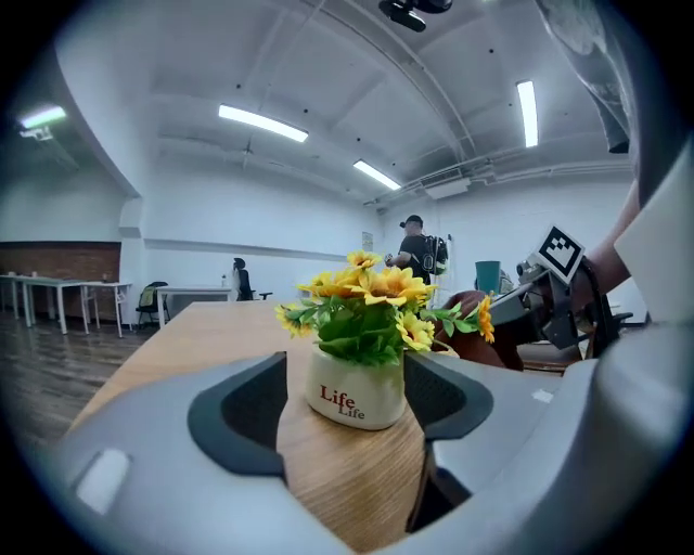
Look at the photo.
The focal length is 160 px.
Range to the spot at pixel (234, 236)? I need it in feet. No need to be exact. 9 feet
How far is the spot at pixel (342, 254) from where the picture was taken? I need it in feet. No need to be exact. 14 feet
What's the z-distance of the spot at pixel (394, 166) from the camera? I need it in feet. No need to be exact. 11 feet
